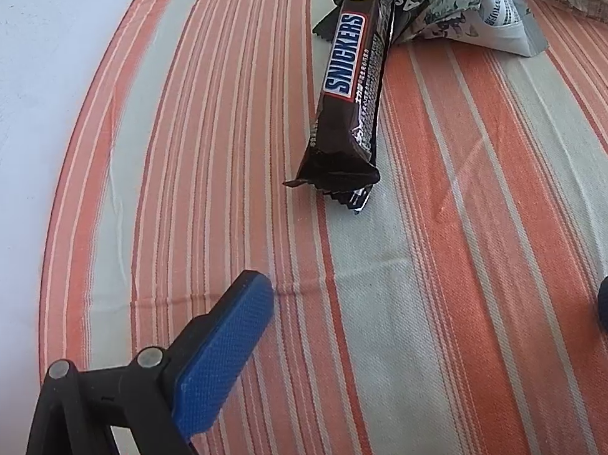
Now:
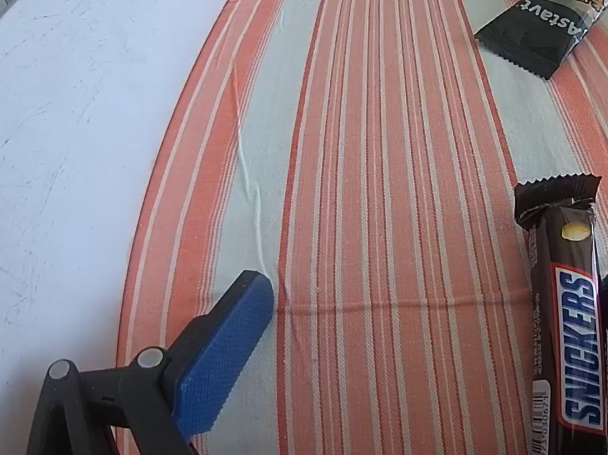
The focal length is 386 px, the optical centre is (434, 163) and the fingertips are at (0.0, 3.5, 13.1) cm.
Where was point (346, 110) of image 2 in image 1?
[187, 122]
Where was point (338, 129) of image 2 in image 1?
[179, 142]
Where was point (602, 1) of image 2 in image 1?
out of view
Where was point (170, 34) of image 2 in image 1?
[61, 73]
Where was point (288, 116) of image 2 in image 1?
[146, 133]
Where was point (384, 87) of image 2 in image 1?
[220, 95]
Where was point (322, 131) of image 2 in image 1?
[168, 144]
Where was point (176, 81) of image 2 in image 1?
[72, 112]
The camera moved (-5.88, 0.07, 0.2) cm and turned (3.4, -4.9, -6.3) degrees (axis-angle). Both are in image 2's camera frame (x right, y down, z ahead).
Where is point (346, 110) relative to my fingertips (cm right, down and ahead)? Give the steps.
Match in image 1: (187, 122)
Lens distortion: too large to triangulate
Estimated depth: about 15.4 cm
Right of the camera = (x - centre x) * depth / focal length = (346 - 434) * 15.4 / 386 = -3.5 cm
Down from the camera = (y - centre y) * depth / focal length = (110 - 163) * 15.4 / 386 = -2.1 cm
From the fingertips = (right, down, depth) - fingertips = (-3.5, -2.1, 15.4) - (0.0, 3.5, 13.1) = (-3.5, -5.6, 2.3) cm
Is that point where the fingertips would close? no
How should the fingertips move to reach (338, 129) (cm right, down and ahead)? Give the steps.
Match in image 1: (179, 142)
Lens distortion: too large to triangulate
Estimated depth: about 14.8 cm
Right of the camera = (x - centre x) * depth / focal length = (338 - 434) * 14.8 / 386 = -3.7 cm
Down from the camera = (y - centre y) * depth / focal length = (129 - 163) * 14.8 / 386 = -1.3 cm
From the fingertips = (right, down, depth) - fingertips = (-3.7, -1.3, 14.8) - (0.0, 3.5, 13.1) = (-3.7, -4.8, 1.7) cm
Is that point where the fingertips would close? no
